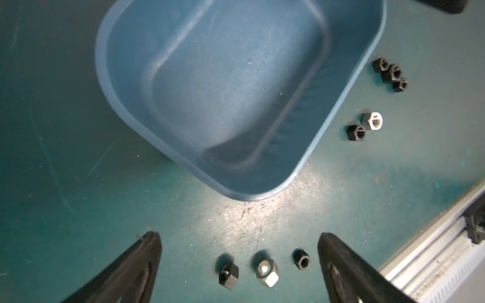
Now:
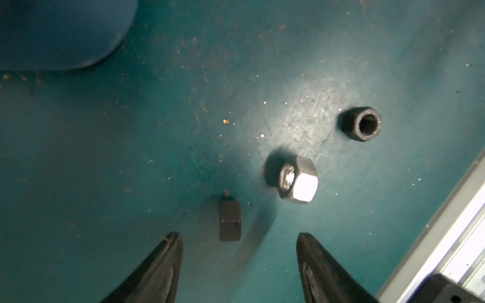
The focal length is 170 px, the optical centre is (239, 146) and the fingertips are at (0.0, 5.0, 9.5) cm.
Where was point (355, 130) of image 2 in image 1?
[299, 262]
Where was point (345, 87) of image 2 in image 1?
[306, 232]
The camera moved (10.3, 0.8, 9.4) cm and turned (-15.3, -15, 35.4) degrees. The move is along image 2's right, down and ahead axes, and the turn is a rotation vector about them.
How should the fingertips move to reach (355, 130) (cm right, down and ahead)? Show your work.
In image 1: (299, 262)
Lens distortion: small, but non-square pixels can throw off triangulation
Depth ~ 10.1 cm
Right of the camera = (x - centre x) * depth / focal length = (355 - 239) * 10.1 / 170 = 6.9 cm
Down from the camera = (y - centre y) * depth / focal length = (130 - 146) * 10.1 / 170 = -1.0 cm
From the fingertips = (right, down, depth) - fingertips = (6.9, -1.0, 10.1) - (0.0, 5.0, 9.5) = (6.9, -6.0, 0.6) cm
Between the fingers? no
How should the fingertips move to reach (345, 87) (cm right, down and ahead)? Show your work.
In image 1: (306, 232)
Lens distortion: small, but non-square pixels can throw off triangulation
Depth ~ 10.5 cm
Right of the camera ~ 6.5 cm
Down from the camera ~ -3.4 cm
From the fingertips = (right, down, depth) - fingertips = (6.5, -3.4, 10.5) - (0.0, 5.0, 9.5) = (6.5, -8.4, 1.0) cm
Between the fingers? no
